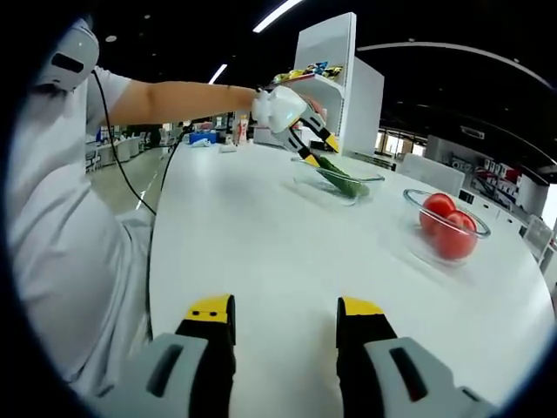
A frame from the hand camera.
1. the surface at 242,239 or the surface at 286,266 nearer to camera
The closer one is the surface at 286,266.
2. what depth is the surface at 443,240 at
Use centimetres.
It's 17.6 cm away.
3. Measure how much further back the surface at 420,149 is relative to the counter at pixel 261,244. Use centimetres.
Depth difference is 424.4 cm.
